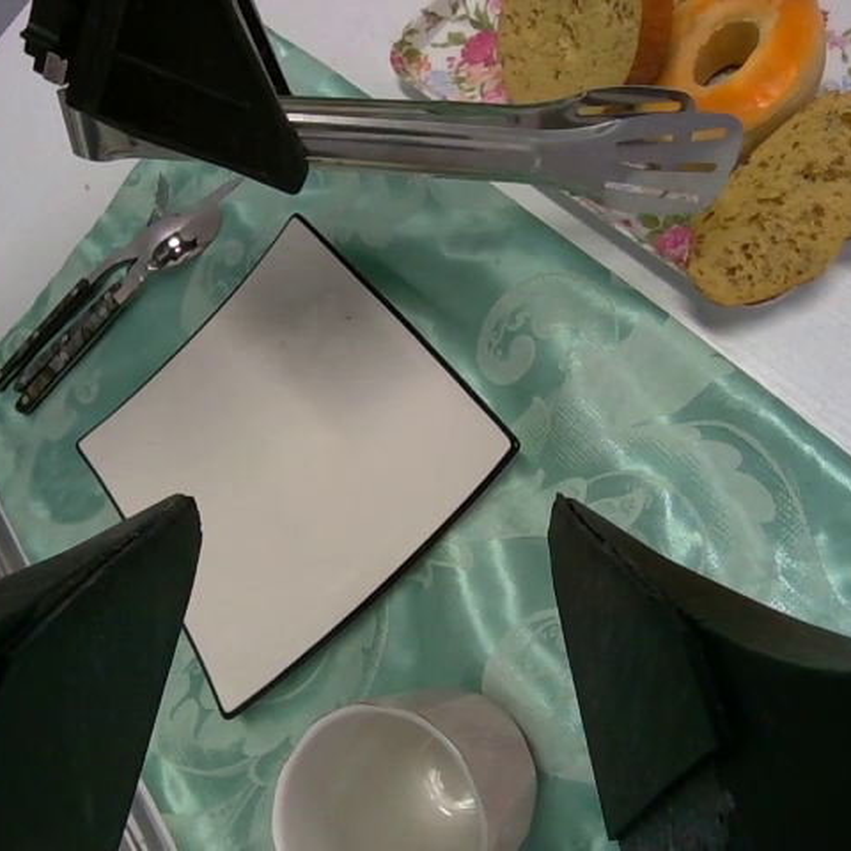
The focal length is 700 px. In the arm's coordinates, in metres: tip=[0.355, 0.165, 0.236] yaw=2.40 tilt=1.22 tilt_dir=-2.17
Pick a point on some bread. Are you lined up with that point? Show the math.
Bread: at (562, 48)
Going straight down, the gripper lands at: (550, 593)
Offset right in the picture ≈ 0.031 m
Offset up in the picture ≈ 0.273 m
Picture right, in the arm's axes = (cos(yaw), sin(yaw)) = (cos(2.40), sin(2.40)) = (-0.737, 0.675)
Picture up, in the arm's axes = (-sin(yaw), cos(yaw)) = (-0.675, -0.737)
Move = offset right * picture right + offset up * picture up = 0.031 * (-0.737, 0.675) + 0.273 * (-0.675, -0.737) = (-0.207, -0.180) m
Goal = tip + move = (0.355, 0.165) + (-0.207, -0.180) = (0.148, -0.015) m
Length of the move = sqrt((-0.207)^2 + (-0.180)^2) = 0.274 m
Lined up (within 0.02 m)? 0.274 >= 0.02, so no
